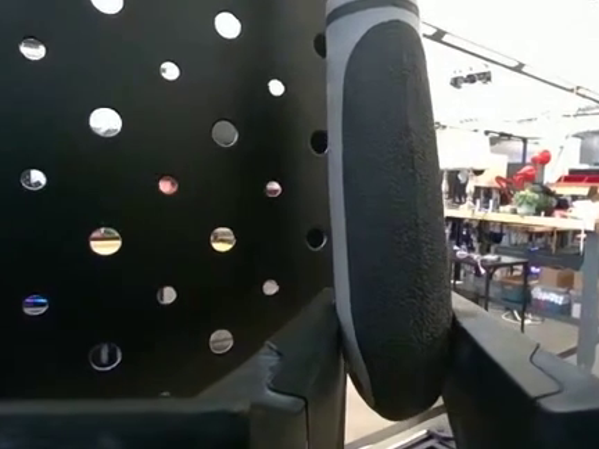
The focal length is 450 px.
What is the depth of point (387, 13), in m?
0.083
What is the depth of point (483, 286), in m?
3.108
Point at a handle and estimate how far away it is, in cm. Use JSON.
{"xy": [388, 225], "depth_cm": 8.2}
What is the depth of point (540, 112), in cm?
482.2
